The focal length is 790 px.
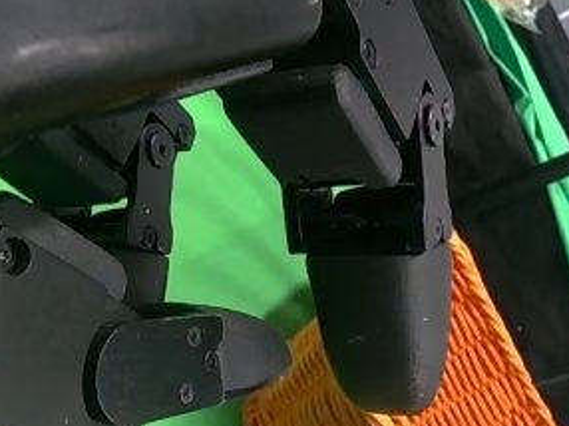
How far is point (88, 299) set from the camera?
101 mm

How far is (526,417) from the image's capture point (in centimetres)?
45.8

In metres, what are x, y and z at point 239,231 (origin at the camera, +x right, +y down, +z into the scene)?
(-0.023, 0.010, 0.407)

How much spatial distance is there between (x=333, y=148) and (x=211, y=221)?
0.28 meters

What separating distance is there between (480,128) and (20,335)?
0.79m

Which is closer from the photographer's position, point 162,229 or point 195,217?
point 162,229

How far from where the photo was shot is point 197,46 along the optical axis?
0.246 feet

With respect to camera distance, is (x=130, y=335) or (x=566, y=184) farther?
(x=566, y=184)

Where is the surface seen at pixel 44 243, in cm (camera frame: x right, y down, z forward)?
(-2.9, 0.4, 9.8)

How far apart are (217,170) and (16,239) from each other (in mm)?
324

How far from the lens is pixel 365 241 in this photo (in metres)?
0.13

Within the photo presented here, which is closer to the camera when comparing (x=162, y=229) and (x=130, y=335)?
(x=130, y=335)

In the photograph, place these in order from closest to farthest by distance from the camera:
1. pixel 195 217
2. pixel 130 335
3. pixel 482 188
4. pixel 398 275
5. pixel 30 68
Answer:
pixel 30 68 → pixel 130 335 → pixel 398 275 → pixel 195 217 → pixel 482 188

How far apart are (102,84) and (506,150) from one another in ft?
2.67

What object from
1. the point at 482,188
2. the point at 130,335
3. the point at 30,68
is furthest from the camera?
the point at 482,188

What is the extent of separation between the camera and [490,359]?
0.46m

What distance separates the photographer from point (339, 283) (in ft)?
0.45

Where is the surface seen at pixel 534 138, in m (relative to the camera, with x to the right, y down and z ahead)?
(0.273, -0.082, 0.843)

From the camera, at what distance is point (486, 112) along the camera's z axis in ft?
2.73

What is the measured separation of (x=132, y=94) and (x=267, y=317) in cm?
32.9

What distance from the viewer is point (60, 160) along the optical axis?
126mm

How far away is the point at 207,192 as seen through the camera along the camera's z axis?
40.1cm

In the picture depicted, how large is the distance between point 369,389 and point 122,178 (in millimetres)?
58
